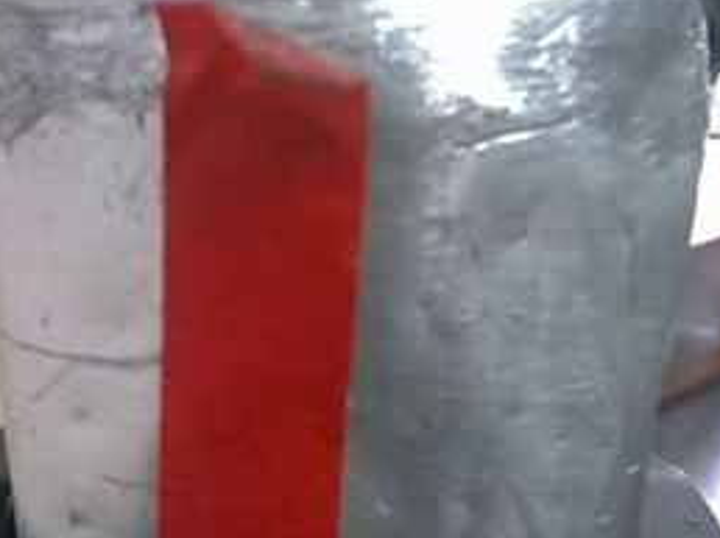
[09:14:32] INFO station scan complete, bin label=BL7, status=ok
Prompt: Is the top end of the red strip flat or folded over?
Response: folded over

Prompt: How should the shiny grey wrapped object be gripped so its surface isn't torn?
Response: gently, with a light, even squeeze

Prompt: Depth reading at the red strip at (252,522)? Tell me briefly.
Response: 5.7 cm, roughly.

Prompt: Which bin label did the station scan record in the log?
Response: BL7

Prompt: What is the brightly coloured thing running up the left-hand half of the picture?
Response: a red strip, like tape

